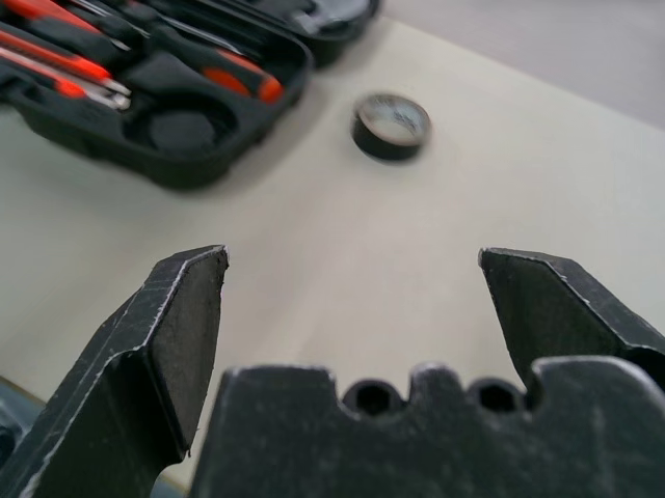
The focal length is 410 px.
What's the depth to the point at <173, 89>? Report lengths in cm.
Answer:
23.6
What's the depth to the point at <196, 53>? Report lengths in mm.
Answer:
257
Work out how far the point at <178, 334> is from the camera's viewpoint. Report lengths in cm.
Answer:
6.7
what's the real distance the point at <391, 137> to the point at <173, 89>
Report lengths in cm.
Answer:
13.3
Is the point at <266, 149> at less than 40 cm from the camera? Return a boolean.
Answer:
true
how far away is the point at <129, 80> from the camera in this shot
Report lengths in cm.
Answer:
23.6
